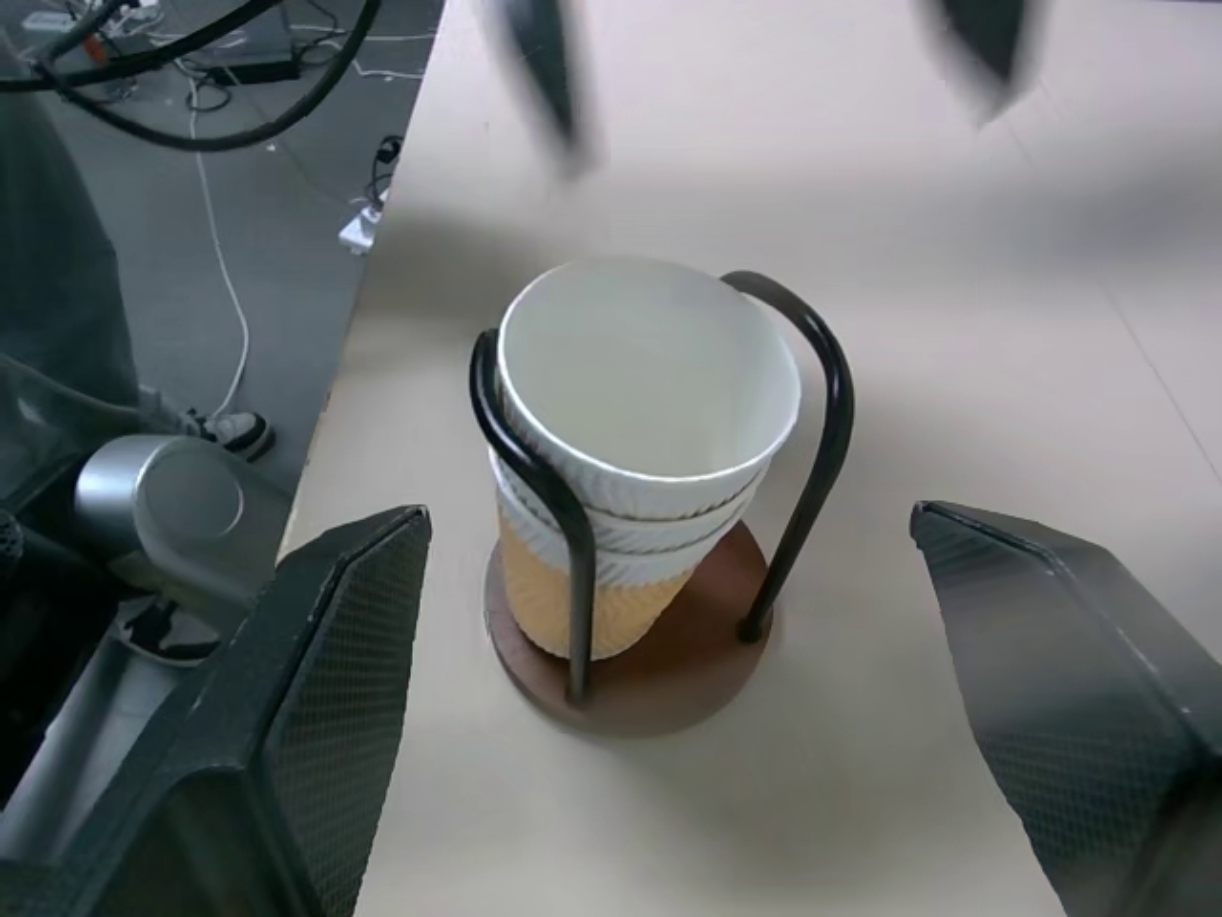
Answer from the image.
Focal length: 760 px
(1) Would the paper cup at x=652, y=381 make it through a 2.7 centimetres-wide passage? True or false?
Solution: False.
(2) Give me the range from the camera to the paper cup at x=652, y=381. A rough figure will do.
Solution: Around 0.20 metres.
